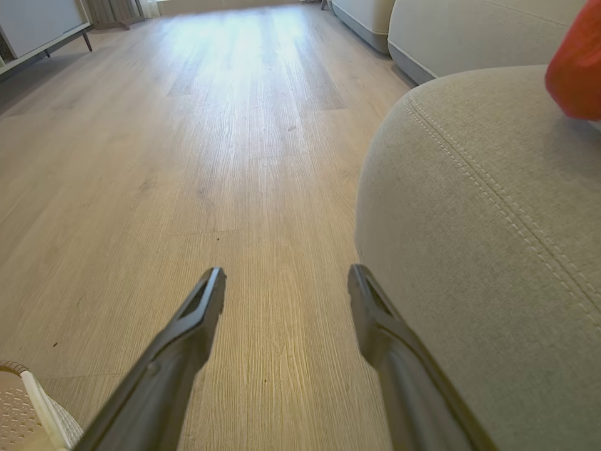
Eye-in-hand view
In this photo, of the spot at pixel (236, 15) and the spot at pixel (146, 240), the more distant one is the spot at pixel (236, 15).
The estimated depth of the spot at pixel (417, 320) from the camera is 27.9 cm.
Relative to the camera, the spot at pixel (233, 225) sits at a depth of 70.8 cm.
The direct distance between the spot at pixel (241, 21) and the spot at pixel (334, 175) works out to 237.2 cm.
Seen from the camera, the spot at pixel (334, 175) lies at a depth of 83.5 cm.
From where the picture was taken, the spot at pixel (241, 21) is about 252.7 cm away.
Looking through the camera, the spot at pixel (578, 148) is about 20.9 cm away.
distance from the spot at pixel (417, 320) to the spot at pixel (578, 148) is roughly 17.2 cm
